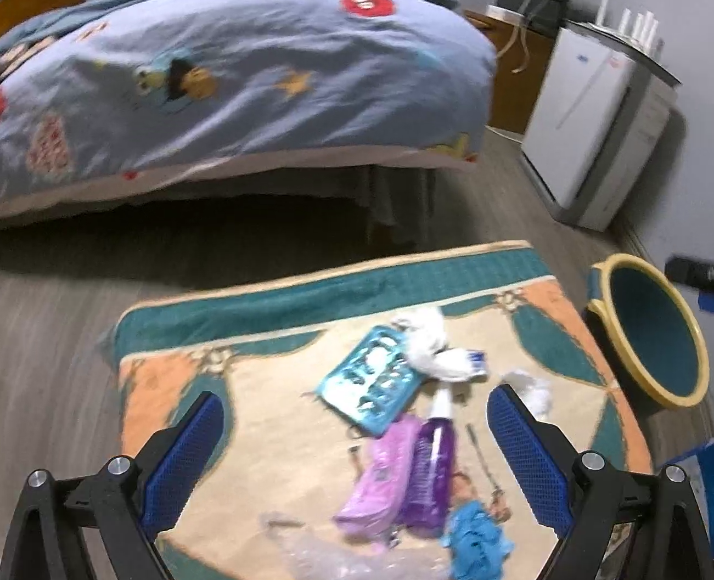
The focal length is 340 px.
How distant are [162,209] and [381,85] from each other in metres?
0.649

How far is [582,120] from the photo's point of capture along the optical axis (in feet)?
2.309

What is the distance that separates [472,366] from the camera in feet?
0.968

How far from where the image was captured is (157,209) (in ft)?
2.451

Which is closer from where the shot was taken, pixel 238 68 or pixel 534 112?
pixel 238 68

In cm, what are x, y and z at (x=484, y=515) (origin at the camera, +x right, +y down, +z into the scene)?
(10.0, 17.6, 20.8)

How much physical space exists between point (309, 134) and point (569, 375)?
1.443 feet

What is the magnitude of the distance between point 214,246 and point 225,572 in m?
0.635

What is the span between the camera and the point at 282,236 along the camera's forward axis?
2.366 ft

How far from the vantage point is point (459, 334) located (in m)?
0.332

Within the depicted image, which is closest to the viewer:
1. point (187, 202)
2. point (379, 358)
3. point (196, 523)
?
point (196, 523)

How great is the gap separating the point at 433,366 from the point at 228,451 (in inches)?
7.31

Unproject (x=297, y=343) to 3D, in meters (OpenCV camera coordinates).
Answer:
(-0.055, 0.050, 0.311)

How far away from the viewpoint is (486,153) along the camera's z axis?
3.617 feet

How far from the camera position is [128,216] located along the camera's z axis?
28.59 inches

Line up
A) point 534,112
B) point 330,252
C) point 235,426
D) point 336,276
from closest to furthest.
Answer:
point 235,426 → point 336,276 → point 330,252 → point 534,112

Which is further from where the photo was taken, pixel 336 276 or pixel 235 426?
pixel 336 276

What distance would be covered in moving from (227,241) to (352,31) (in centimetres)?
50.1

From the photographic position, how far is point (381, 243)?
70.9 cm

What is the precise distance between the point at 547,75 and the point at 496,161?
383 millimetres

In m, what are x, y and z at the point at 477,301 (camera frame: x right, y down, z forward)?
(0.133, 0.012, 0.358)

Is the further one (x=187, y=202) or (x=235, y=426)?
(x=187, y=202)

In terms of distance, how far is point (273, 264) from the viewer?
26.38 inches
